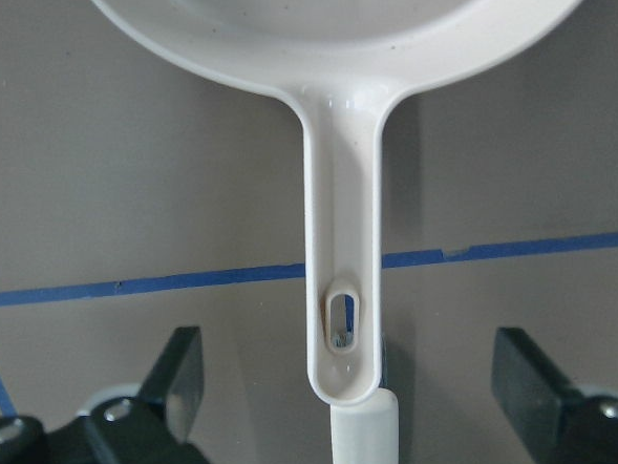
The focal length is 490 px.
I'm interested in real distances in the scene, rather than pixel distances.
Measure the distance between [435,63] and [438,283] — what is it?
0.13 m

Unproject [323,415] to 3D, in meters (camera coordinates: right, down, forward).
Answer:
(0.010, 0.120, 0.319)

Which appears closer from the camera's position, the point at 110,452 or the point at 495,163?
the point at 110,452

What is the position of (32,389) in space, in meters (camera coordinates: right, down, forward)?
(-0.174, 0.099, 0.305)

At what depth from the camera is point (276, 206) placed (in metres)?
0.26

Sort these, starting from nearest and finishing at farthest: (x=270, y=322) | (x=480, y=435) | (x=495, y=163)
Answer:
(x=495, y=163) < (x=270, y=322) < (x=480, y=435)

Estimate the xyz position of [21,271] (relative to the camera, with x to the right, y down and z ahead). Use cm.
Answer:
(-16.1, 2.2, 27.1)

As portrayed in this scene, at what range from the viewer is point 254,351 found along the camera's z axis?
0.981 feet

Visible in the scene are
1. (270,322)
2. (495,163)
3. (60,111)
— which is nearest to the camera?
(60,111)

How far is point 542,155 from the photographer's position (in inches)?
10.26

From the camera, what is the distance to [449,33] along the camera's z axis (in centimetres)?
22.8

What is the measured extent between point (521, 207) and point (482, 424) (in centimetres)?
15.4

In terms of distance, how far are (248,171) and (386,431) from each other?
0.16 metres

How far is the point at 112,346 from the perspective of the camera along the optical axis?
294 mm

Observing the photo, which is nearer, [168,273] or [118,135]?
[118,135]

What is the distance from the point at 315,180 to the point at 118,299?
0.15 m

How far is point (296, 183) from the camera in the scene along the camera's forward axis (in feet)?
0.85

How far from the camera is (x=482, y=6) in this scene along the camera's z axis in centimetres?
22.5

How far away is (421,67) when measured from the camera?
22.2 cm

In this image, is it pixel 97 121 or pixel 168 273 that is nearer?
pixel 97 121

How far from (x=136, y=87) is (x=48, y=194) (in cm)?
7.5

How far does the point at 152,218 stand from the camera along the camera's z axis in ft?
0.87

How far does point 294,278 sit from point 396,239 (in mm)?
62
